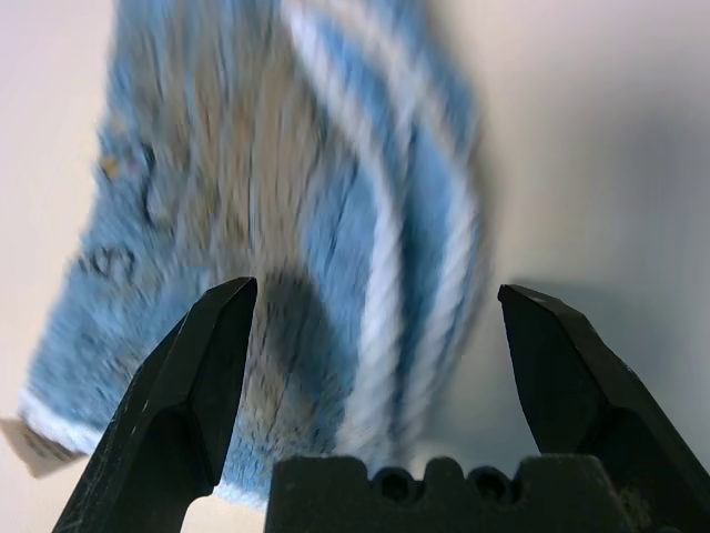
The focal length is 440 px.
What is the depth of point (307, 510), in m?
0.06
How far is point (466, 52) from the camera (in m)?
0.12
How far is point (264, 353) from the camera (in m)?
0.14
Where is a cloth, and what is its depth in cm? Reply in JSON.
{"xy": [316, 202], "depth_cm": 13.0}
